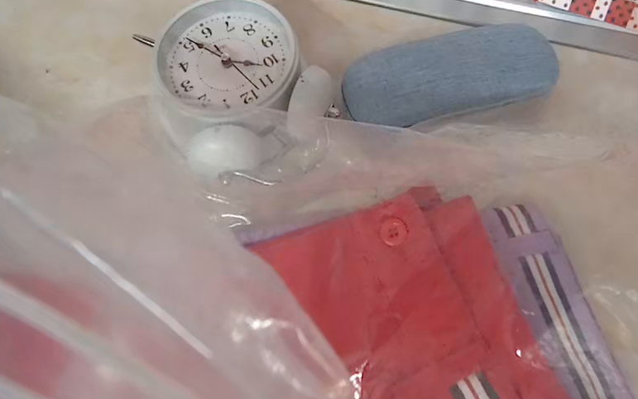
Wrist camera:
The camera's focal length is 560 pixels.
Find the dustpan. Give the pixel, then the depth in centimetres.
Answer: no dustpan in this image
